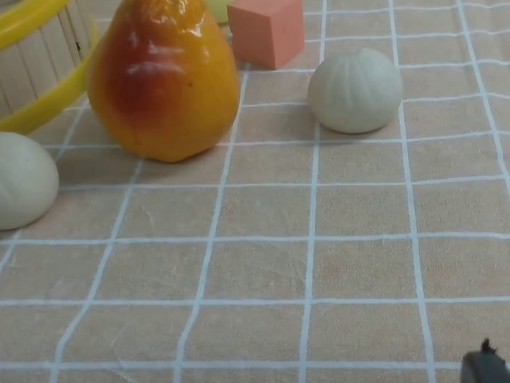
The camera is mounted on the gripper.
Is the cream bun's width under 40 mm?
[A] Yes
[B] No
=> [B]
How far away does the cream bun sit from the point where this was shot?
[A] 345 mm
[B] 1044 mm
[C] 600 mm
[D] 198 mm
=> [A]
